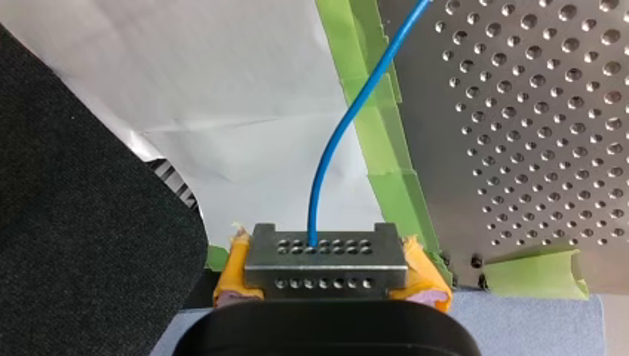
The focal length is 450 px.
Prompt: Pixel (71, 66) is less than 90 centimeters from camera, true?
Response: Yes.

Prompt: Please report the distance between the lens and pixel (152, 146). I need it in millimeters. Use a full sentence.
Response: The z-distance from the camera to pixel (152, 146) is 522 millimeters.

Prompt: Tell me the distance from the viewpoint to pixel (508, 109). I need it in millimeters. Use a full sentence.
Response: From the lens, pixel (508, 109) is about 311 millimeters away.

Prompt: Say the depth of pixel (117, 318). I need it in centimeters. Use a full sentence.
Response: Looking through the camera, pixel (117, 318) is about 48.7 centimeters away.

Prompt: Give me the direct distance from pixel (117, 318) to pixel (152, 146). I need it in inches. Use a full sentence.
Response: The vector from pixel (117, 318) to pixel (152, 146) has a length of 7.7 inches.

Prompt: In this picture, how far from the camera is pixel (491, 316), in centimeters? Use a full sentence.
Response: The camera is separated from pixel (491, 316) by 45.7 centimeters.

